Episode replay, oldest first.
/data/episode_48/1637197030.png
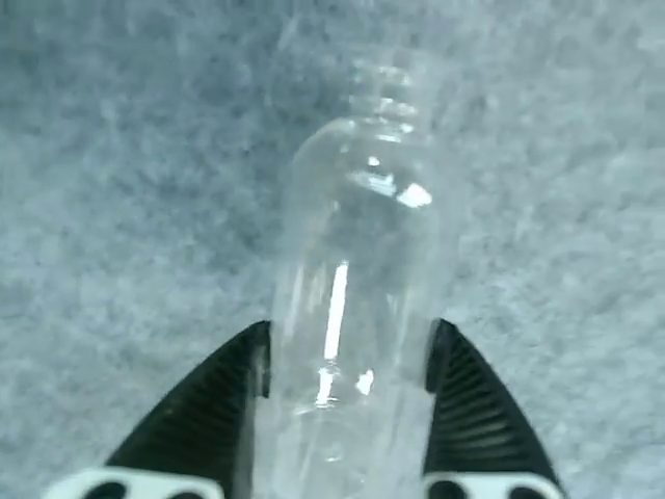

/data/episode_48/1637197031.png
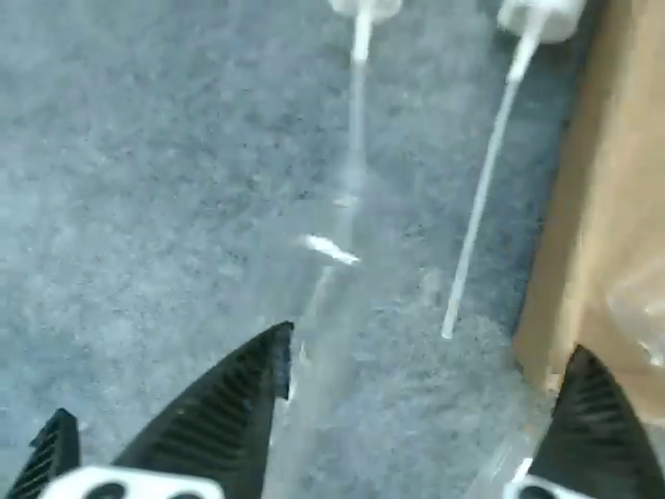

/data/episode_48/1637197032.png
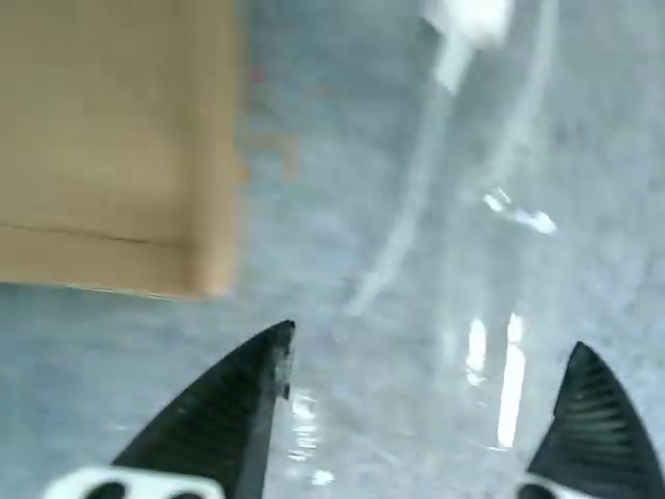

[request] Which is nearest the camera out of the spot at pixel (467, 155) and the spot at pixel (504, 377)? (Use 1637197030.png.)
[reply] The spot at pixel (467, 155).
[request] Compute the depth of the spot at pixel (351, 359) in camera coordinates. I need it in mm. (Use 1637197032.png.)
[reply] About 207 mm.
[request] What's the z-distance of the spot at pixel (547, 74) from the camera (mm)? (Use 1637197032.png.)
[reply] About 173 mm.
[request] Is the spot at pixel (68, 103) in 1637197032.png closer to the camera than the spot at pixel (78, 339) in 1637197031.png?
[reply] Yep.
